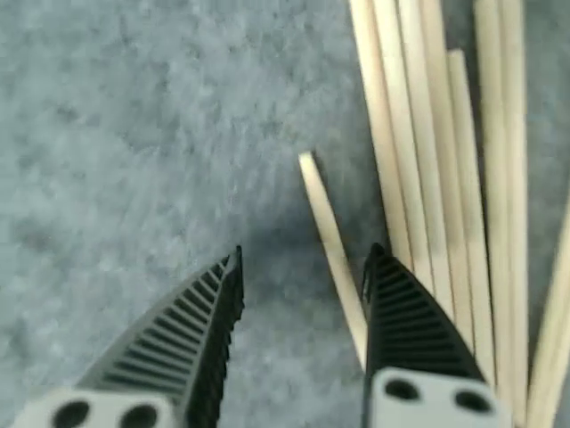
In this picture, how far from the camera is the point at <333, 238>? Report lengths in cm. 12.2
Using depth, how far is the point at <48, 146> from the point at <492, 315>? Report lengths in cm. 14.8
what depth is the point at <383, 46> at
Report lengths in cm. 10.9
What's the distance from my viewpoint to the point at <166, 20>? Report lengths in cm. 10.7
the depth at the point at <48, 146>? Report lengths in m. 0.112
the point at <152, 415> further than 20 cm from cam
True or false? False.
